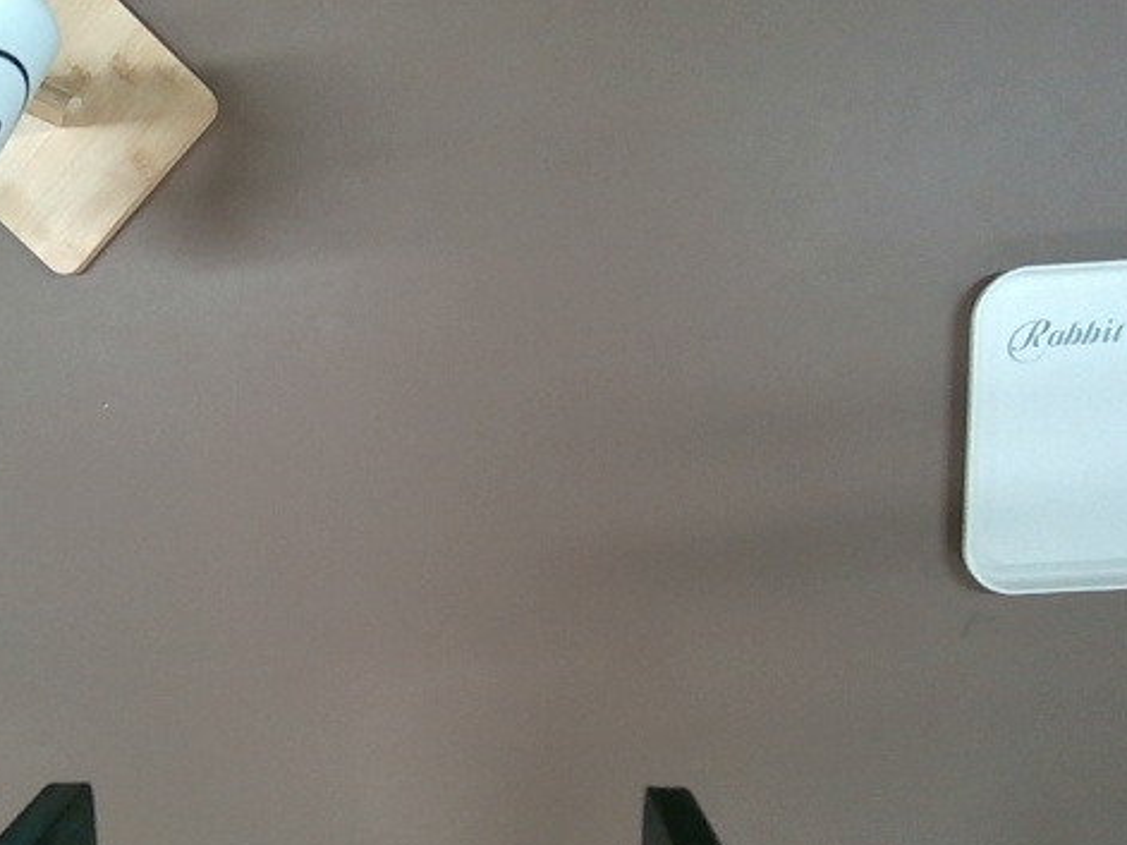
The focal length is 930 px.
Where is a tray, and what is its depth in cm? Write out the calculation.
Pixel: (1094, 417)
Endpoints: (1073, 264), (1073, 592)
Apparent size = 592 - 264 = 328 px
True size: about 22.1 cm
Depth = focal length * true size / apparent size = 930 * 22.1 / 328 = 62.7 cm
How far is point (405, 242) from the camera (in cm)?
62.1
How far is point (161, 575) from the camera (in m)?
0.669
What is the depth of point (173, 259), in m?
0.629
